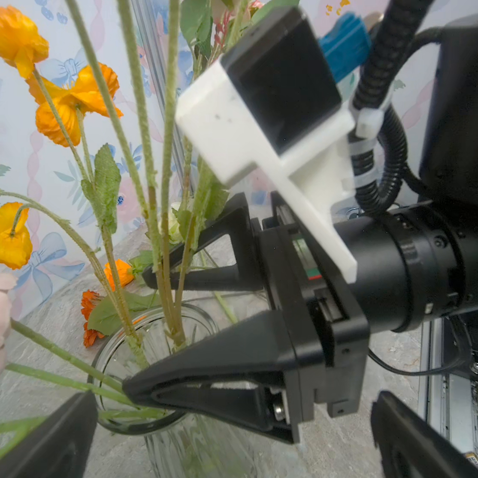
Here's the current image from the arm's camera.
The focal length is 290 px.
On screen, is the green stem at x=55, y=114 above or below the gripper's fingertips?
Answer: Above.
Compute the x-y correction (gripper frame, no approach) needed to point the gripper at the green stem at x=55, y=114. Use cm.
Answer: 13.3 centimetres left and 6.9 centimetres up.
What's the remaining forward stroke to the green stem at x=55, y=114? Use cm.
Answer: Around 17.0 centimetres.
